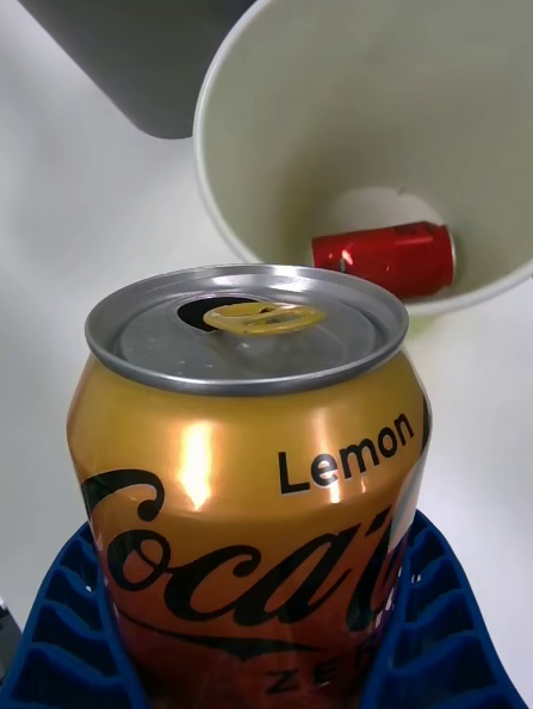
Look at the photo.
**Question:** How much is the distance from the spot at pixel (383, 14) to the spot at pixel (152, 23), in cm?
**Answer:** 19.3 cm.

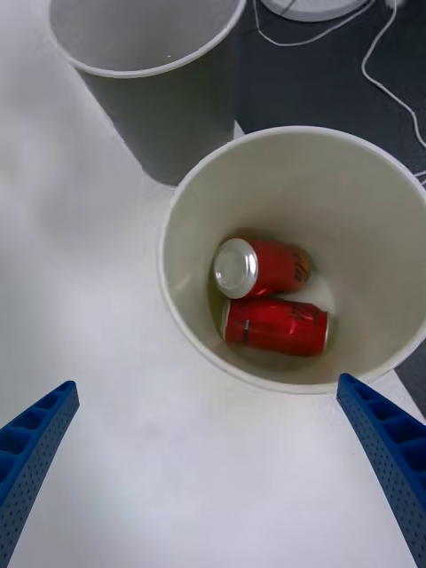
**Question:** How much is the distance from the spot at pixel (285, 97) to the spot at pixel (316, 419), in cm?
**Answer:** 88.5 cm.

